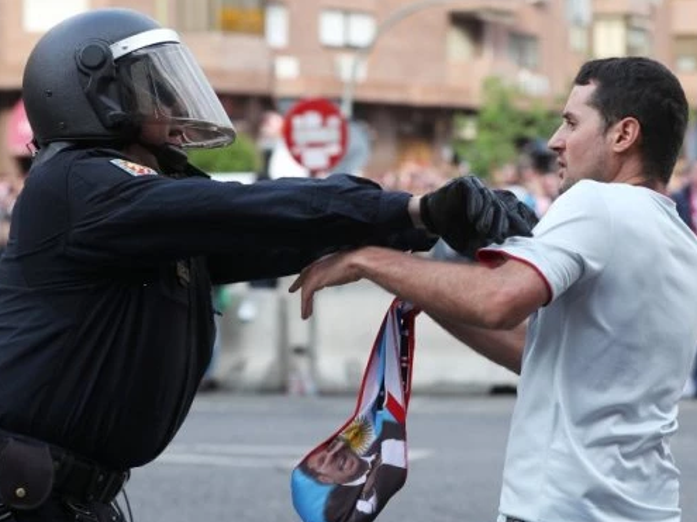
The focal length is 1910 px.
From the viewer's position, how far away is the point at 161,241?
3.70 meters

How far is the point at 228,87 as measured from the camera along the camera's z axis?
46.6 meters

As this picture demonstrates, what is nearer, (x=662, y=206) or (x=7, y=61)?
(x=662, y=206)

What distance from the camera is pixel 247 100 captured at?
48129 mm

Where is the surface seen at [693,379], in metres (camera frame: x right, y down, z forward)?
(2.85, 0.98, 15.73)

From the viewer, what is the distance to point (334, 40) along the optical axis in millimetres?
50958

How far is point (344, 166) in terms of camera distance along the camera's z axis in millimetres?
20332

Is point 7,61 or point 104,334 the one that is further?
point 7,61

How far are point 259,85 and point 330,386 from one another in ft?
103

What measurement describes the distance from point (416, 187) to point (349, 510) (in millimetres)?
25201

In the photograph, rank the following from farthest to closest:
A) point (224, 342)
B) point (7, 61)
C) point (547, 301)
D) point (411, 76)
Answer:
point (411, 76), point (7, 61), point (224, 342), point (547, 301)

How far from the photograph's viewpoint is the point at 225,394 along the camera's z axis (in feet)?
54.3

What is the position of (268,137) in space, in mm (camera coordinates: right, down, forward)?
(-1054, -1627, 25061)

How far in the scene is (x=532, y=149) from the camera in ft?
68.7

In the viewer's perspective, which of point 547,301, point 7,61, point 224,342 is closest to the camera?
point 547,301

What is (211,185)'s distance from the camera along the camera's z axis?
3716 millimetres

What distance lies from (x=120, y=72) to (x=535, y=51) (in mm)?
56258

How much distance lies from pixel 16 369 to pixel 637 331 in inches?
48.5

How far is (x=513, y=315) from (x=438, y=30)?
5097cm

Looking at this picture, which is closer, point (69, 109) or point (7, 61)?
point (69, 109)

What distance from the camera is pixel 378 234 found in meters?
3.74

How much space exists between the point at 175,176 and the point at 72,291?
0.41 metres

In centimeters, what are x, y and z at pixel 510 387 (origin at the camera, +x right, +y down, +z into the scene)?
(140, 110, 1647)
